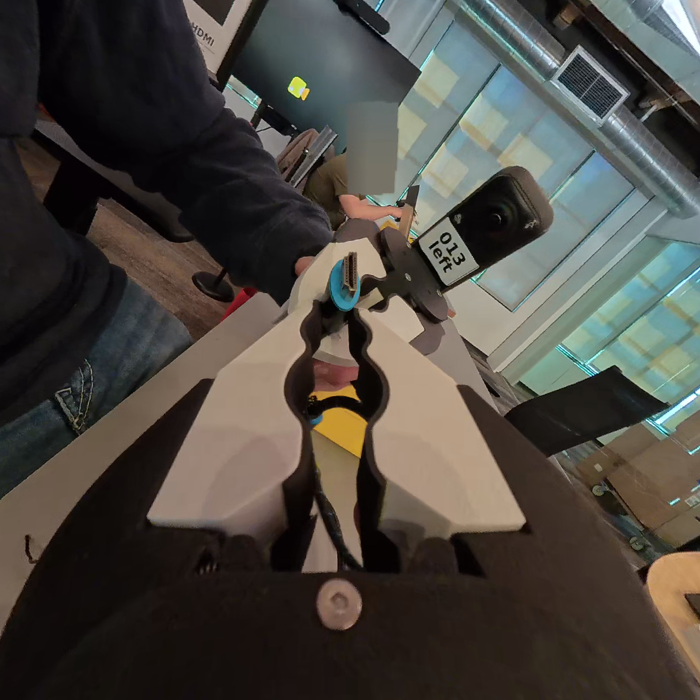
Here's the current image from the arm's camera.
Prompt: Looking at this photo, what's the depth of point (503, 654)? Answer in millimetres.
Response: 46 mm

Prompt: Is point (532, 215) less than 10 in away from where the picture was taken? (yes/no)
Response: yes

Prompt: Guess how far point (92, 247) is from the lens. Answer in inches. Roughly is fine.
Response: 16 in

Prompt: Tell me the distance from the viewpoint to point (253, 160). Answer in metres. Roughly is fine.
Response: 0.35 m

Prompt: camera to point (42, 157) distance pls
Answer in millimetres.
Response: 1440 mm

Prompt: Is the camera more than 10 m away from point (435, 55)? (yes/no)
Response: no

